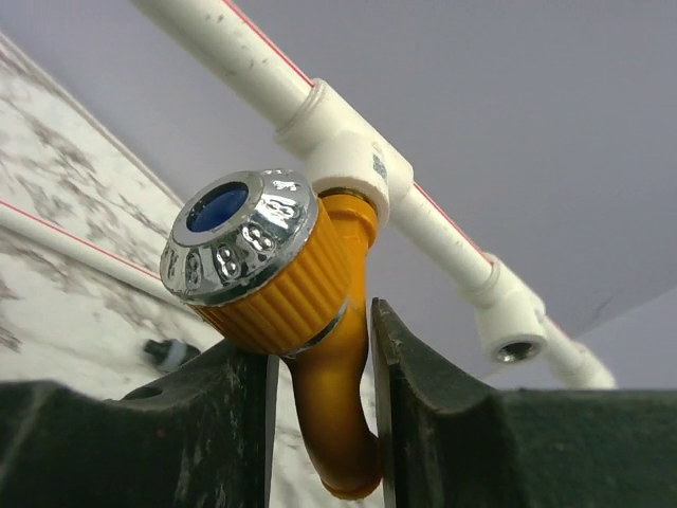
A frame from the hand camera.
Input: Which way, right or left in the camera's view, would the mustard-orange faucet @ 264,254 move if kicked on the side turned away from the white pipe @ 46,233?
A: left B: right
Output: A: left
Input: If the white pipe @ 46,233 and the mustard-orange faucet @ 264,254 were both pushed leftward across the camera's view, which of the mustard-orange faucet @ 264,254 or the white pipe @ 46,233 would be in the lead?
A: the mustard-orange faucet B: the white pipe
Output: B: the white pipe
Input: Suppose both were swapped for identical balls at the same spots. Which ball would appear larger, the mustard-orange faucet @ 264,254 or the white pipe @ 46,233?
A: the mustard-orange faucet B: the white pipe
Output: A: the mustard-orange faucet
Input: After exchanging the positions of the white pipe @ 46,233 and the mustard-orange faucet @ 264,254, would the camera see the mustard-orange faucet @ 264,254 as the nearer of the two?
A: yes B: no
Output: B: no
